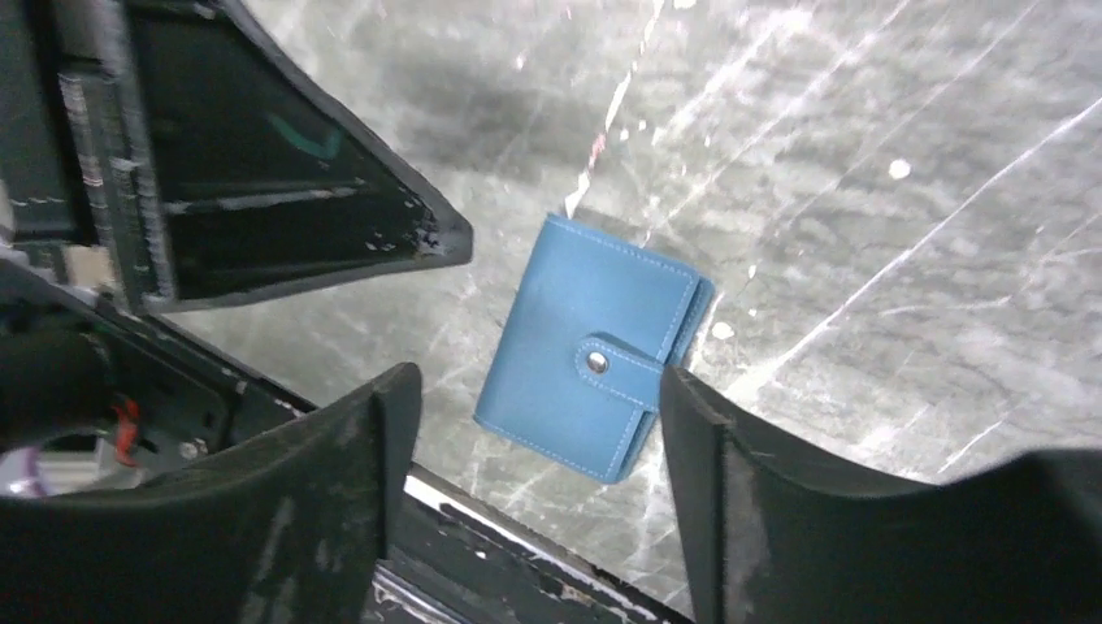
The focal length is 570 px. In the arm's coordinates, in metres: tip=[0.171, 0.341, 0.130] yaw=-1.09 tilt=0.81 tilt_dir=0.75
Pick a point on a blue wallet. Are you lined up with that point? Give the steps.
Blue wallet: at (606, 315)
Going straight down, the gripper lands at: (612, 331)
Offset right in the image: about -0.003 m
Offset up in the image: about 0.007 m
Image right, in the arm's axes = (cos(yaw), sin(yaw)) = (cos(-1.09), sin(-1.09)) = (0.462, -0.887)
Image up, in the arm's axes = (-sin(yaw), cos(yaw)) = (0.887, 0.462)
Move = offset right * image right + offset up * image up = -0.003 * (0.462, -0.887) + 0.007 * (0.887, 0.462) = (0.005, 0.006) m
Goal = tip + move = (0.171, 0.341) + (0.005, 0.006) = (0.176, 0.347) m
Distance to move = sqrt(0.005^2 + 0.006^2) = 0.008 m
Lined up (within 0.02 m)? 0.008 < 0.02, so yes
